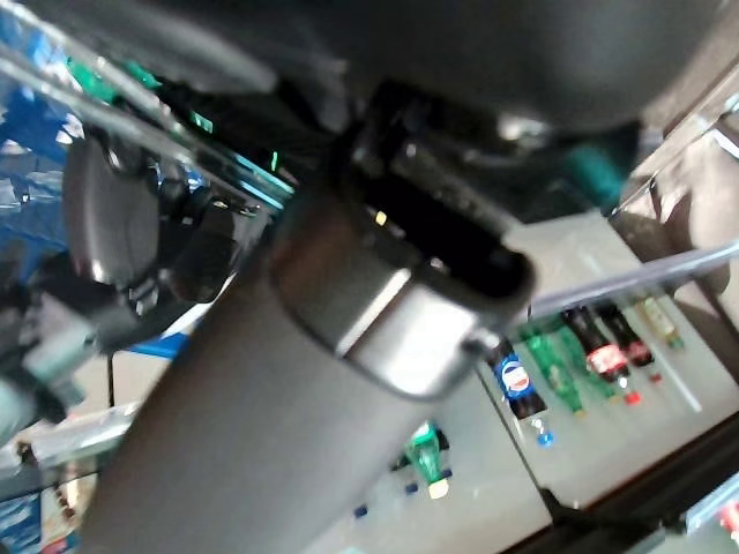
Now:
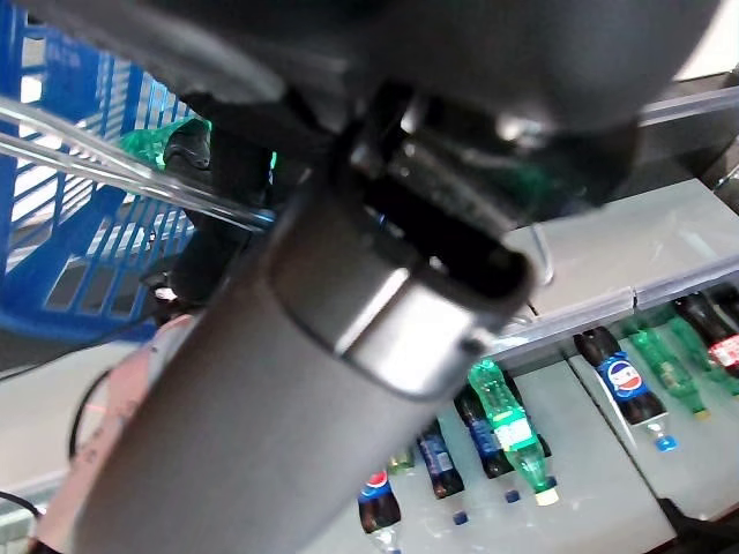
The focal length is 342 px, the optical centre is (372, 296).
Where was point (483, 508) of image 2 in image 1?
[384, 500]
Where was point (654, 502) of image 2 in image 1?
[535, 492]
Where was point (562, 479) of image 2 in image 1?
[457, 470]
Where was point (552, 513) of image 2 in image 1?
[446, 502]
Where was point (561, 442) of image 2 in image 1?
[459, 436]
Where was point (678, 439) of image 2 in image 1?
[556, 434]
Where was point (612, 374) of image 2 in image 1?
[505, 375]
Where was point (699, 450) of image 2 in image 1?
[575, 445]
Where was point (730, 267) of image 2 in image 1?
[613, 285]
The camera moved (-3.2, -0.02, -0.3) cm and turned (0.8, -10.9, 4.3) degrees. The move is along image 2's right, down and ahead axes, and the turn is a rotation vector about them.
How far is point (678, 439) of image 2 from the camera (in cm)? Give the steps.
In image 1: (556, 434)
Lens distortion: small
With the camera's turn undone = (556, 434) rotated by (-0.8, 10.9, -4.3) degrees = (664, 440)
Disparity in x = 664 − 678 = -14 px
Pixels from centre = 664 − 372 = 292 px
Depth = (focal length × move right − pixels from centre × move ahead) ÷ disparity = (342 × (-3.2) − 292 × (-0.3)) ÷ (-14) = (-1094.4 − (-87.6)) ÷ (-14) = -1006.8 ÷ (-14) = 71.9 cm
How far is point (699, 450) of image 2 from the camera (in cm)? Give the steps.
In image 1: (575, 445)
Lens distortion: small
With the camera's turn undone = (575, 445) rotated by (-0.8, 10.9, -4.3) degrees = (691, 453)
Disparity in x = 691 − 699 = -8 px, too small to triangulate
Depth ≈ 69.4 cm
